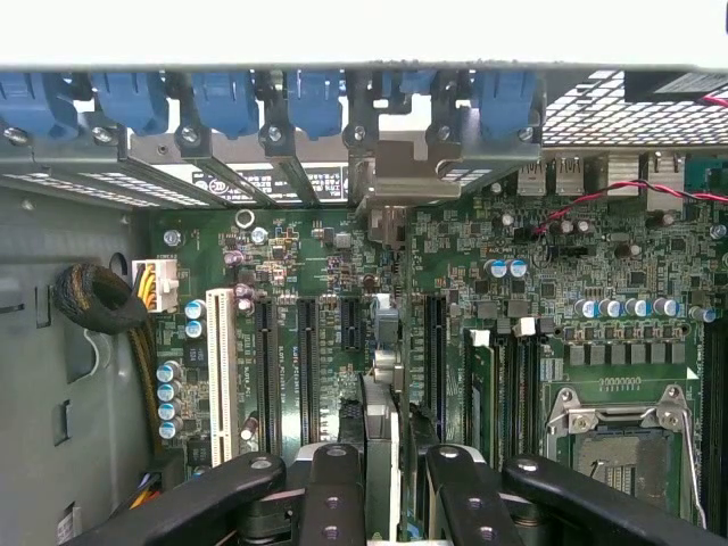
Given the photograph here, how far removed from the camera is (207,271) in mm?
214

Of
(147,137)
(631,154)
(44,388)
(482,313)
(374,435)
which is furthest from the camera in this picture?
(482,313)

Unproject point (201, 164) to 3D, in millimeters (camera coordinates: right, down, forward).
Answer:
(-42, -30, 117)

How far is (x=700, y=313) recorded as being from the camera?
0.223m

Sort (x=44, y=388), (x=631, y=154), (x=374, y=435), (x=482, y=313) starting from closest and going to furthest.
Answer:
(x=374, y=435), (x=44, y=388), (x=631, y=154), (x=482, y=313)

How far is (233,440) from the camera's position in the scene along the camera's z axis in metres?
0.210

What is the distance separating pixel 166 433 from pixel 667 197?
0.251 m

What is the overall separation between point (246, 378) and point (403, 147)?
0.148 m

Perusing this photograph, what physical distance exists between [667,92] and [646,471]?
0.691ft

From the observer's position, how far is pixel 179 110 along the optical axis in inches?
4.09

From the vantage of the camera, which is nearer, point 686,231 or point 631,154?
point 631,154

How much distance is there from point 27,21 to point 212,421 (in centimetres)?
17.7

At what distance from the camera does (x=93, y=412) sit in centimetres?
17.7

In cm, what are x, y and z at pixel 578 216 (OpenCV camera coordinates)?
(10.5, -3.0, 21.7)

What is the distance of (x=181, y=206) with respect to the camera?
0.669 ft

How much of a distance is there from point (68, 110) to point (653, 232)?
0.245 m

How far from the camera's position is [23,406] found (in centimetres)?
14.0

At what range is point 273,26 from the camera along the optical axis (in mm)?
65

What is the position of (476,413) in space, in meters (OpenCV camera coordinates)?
(0.056, 0.067, 0.221)

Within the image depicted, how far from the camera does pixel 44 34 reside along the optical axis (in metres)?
0.064

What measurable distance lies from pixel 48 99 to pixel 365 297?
0.492ft

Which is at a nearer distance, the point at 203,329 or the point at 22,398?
the point at 22,398

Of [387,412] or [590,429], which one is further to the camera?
[590,429]
